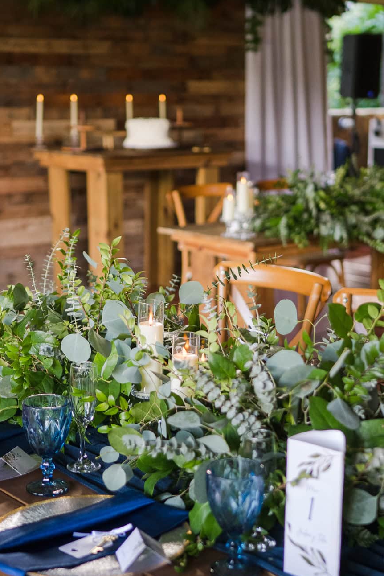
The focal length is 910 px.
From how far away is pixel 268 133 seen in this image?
24.1 feet

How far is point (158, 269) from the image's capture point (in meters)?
6.53

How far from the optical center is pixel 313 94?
759 cm

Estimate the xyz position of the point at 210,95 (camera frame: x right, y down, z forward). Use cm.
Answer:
(14, -148, 704)

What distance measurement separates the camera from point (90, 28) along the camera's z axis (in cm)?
626

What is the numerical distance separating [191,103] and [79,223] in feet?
4.28

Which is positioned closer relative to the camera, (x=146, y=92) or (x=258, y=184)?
(x=258, y=184)

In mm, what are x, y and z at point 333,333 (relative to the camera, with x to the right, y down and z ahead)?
(229, 73, 1469)

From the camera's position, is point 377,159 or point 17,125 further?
point 377,159

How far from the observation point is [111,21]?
635 centimetres

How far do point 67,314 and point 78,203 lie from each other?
15.5ft

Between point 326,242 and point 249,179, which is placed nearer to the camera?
point 326,242

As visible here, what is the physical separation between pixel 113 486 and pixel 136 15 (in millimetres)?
5631

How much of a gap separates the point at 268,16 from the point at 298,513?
21.2ft

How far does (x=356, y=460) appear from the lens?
1.19 m

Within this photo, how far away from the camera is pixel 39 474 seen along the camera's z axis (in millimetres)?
1544

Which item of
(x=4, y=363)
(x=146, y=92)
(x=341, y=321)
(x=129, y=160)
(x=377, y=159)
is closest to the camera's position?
(x=341, y=321)

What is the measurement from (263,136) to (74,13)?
1.96 meters

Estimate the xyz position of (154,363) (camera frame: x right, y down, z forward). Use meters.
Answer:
(-0.06, 0.13, 1.55)

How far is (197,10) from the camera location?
6.56 meters

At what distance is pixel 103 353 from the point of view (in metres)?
1.58

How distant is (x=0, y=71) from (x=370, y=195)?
2.76m

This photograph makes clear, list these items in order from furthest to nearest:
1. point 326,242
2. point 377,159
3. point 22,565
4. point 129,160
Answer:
point 377,159
point 129,160
point 326,242
point 22,565
